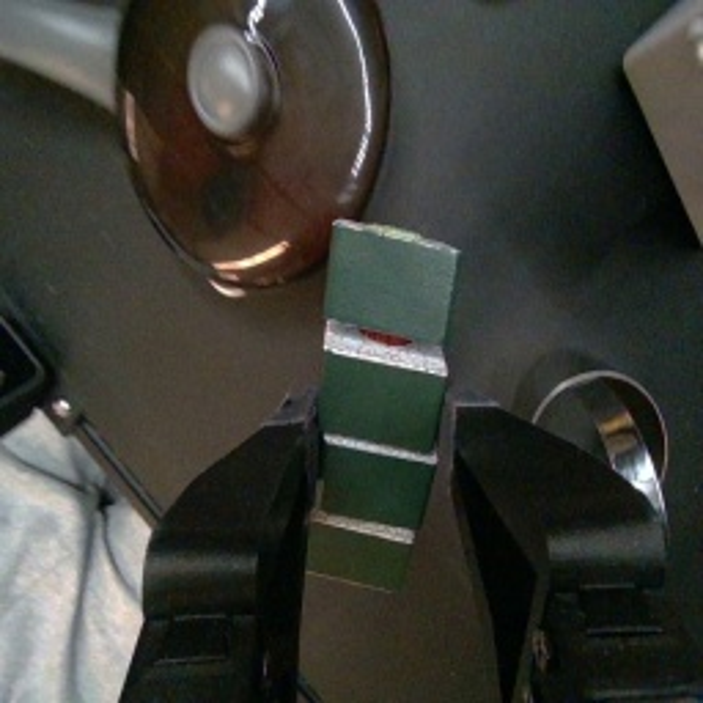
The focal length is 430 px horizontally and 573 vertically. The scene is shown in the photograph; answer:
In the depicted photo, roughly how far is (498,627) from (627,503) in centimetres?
4.1

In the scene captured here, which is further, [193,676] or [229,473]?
[229,473]

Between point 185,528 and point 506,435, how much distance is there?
70 mm

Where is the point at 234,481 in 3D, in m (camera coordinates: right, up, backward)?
(-0.024, -0.020, -0.088)

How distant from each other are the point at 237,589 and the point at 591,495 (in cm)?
6.3

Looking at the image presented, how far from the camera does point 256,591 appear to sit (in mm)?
71

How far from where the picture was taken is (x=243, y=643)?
0.069 meters

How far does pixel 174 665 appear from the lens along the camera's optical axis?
6.7 cm

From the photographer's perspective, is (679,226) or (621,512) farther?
(679,226)

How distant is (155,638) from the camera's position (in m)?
0.070

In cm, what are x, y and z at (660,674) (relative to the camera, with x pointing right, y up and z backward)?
(4.5, -3.6, -6.3)

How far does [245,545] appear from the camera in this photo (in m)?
0.072

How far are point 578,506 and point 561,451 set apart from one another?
1.7 centimetres

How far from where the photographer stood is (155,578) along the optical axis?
71mm

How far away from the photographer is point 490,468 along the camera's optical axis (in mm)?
94

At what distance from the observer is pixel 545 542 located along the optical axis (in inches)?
2.86

